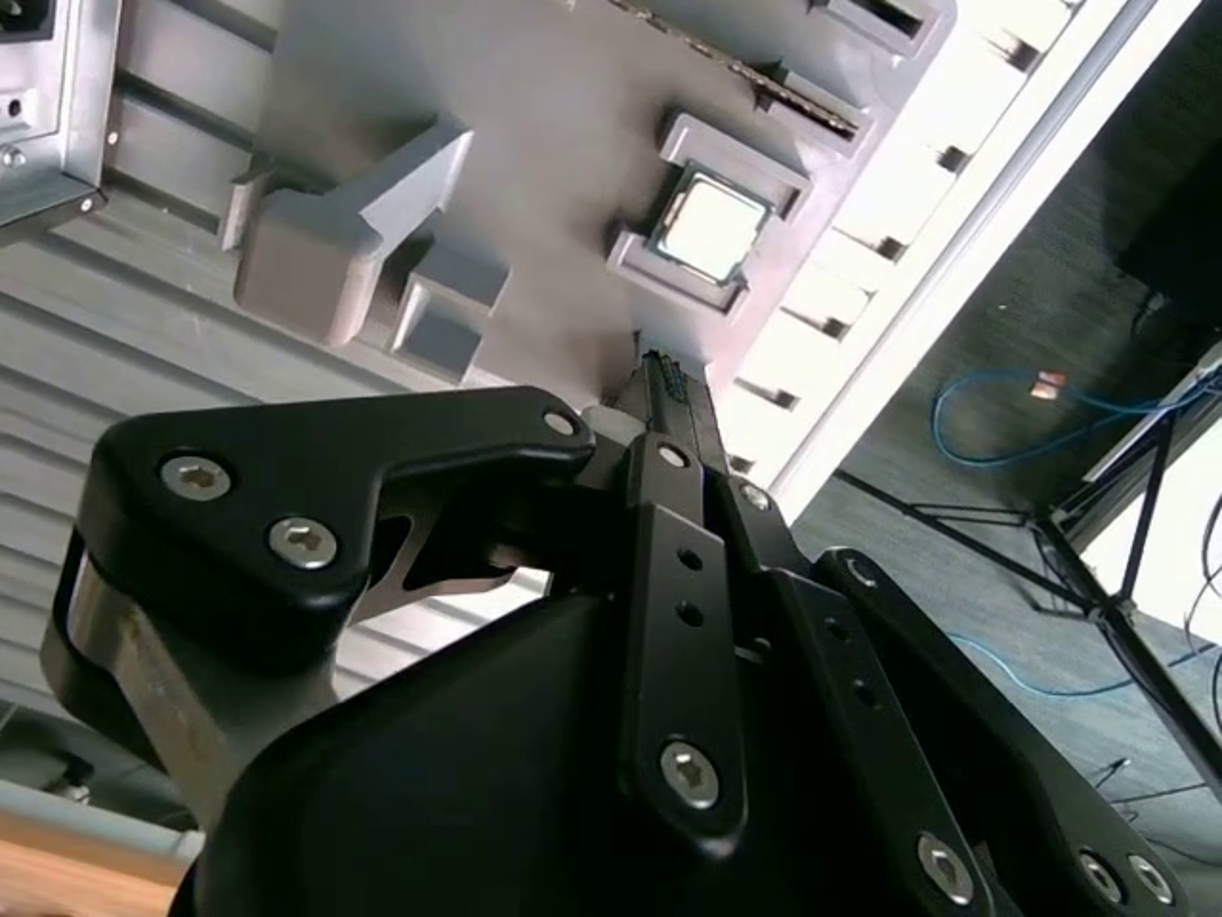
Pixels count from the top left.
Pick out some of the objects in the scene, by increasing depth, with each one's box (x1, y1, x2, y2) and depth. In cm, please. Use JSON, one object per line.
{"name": "blue cable", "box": [930, 369, 1222, 468], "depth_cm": 96.8}
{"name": "black metal stand", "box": [834, 413, 1222, 800], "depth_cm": 103.9}

